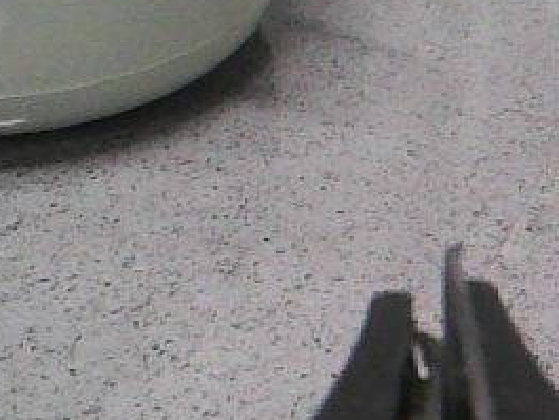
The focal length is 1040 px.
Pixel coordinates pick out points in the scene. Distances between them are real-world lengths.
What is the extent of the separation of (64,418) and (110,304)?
0.158ft

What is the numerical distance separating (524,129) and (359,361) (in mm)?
379

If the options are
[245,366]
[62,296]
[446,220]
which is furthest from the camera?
[446,220]

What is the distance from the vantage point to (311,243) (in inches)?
15.78

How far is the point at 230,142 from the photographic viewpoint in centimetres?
44.9

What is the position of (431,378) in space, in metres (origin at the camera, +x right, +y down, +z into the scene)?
(0.014, 0.015, 0.097)

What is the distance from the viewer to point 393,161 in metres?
0.440

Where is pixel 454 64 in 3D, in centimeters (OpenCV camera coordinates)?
(8.5, -7.1, 50.1)

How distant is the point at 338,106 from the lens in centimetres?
47.2

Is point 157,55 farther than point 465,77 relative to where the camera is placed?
No

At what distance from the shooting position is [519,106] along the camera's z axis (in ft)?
1.555

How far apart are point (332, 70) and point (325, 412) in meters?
0.415

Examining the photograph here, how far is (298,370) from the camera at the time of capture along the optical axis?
13.93 inches

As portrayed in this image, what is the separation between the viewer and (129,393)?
0.347m

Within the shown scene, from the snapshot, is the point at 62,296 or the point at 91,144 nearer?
the point at 62,296

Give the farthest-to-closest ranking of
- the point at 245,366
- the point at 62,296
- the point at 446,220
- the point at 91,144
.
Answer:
the point at 91,144 > the point at 446,220 > the point at 62,296 > the point at 245,366

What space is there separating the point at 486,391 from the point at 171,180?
0.345m

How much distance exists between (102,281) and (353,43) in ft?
0.638

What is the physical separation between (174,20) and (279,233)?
9.7 cm

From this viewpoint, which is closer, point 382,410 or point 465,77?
point 382,410

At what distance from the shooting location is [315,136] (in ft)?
1.491

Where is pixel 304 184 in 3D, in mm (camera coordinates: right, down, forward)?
(10, -10, 427)

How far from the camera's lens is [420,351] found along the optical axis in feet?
0.328
